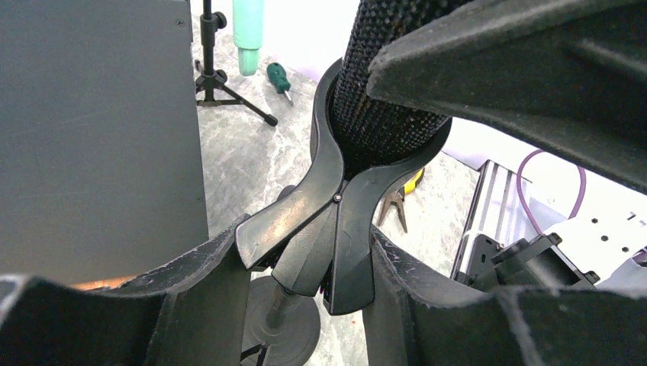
Q1. Between the point at [335, 257] and the point at [520, 270], how far is it? (Unit: centimeters)
A1. 33.3 cm

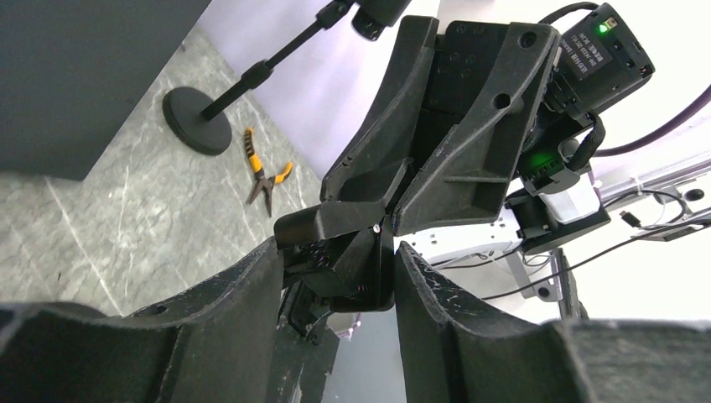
Q2. Between the point at [402, 43] and the point at [101, 380], how far is it? (Unit: centimeters)
A2. 20.7 cm

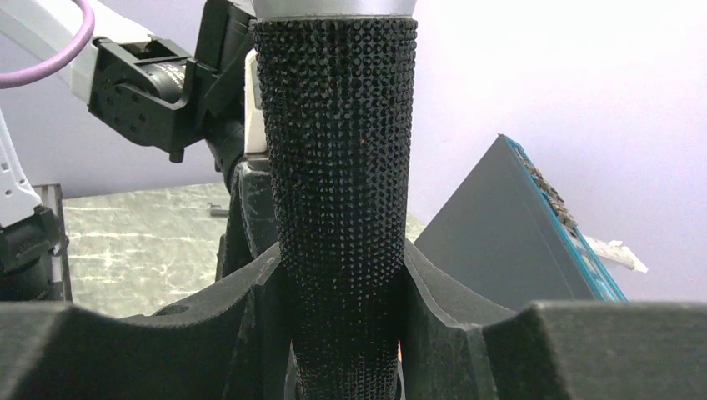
Q3. Between the point at [151, 154] and the point at [397, 262], how far is it? (Unit: centimeters)
A3. 81.7 cm

